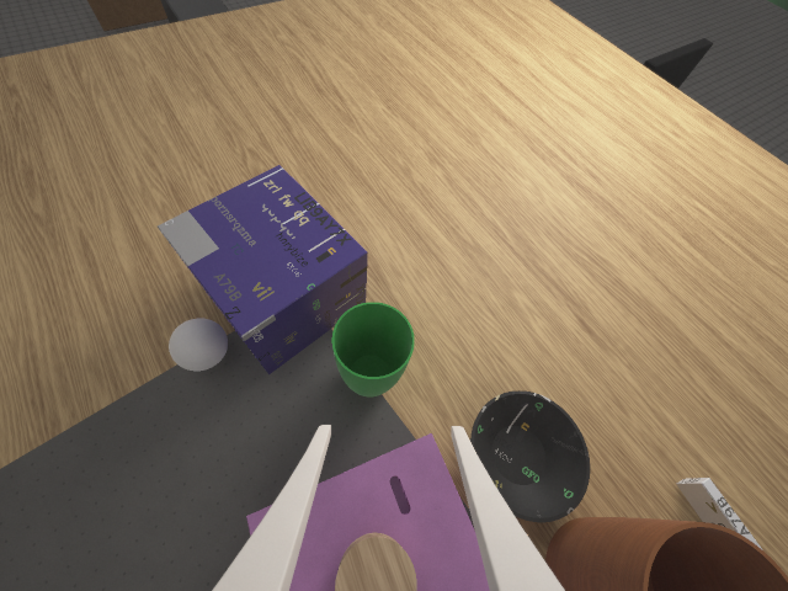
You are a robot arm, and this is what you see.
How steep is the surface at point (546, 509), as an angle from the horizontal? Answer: 50°.
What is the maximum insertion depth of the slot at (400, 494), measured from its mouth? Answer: 0.9 cm.
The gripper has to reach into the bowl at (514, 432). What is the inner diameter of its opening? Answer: 8.7 cm.
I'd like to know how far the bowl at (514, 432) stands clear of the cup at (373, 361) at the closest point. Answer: 6.8 cm.
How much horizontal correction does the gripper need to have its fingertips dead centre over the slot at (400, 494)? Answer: 2.6 cm.
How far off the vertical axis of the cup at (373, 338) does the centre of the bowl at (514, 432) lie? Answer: 13.9 cm.
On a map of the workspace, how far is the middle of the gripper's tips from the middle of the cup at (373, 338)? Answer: 7.3 cm.
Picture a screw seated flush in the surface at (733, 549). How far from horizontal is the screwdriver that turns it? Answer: 0°.
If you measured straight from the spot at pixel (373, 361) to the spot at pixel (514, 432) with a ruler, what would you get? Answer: 13.3 cm.
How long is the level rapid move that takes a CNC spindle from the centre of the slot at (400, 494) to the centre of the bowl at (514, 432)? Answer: 10.6 cm.
